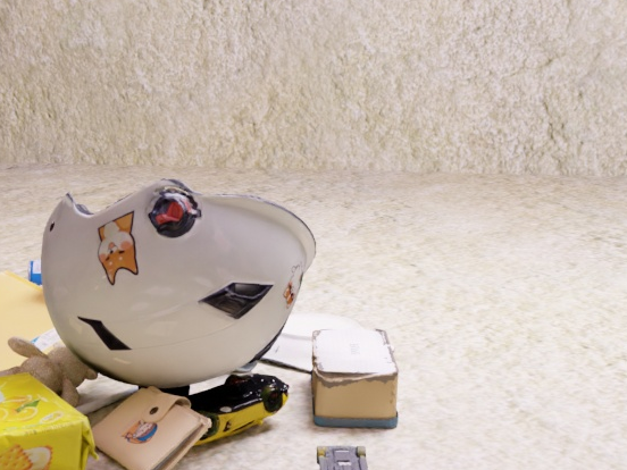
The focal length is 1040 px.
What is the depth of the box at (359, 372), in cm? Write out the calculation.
Endpoints: (354, 328), (354, 427)
True span ≈ 10.5 cm
Span in pixels = 427 − 328 = 99 px
Distance = focal length × true span ÷ span in pixels = 1040 × 10.5 ÷ 99 = 110.3 cm
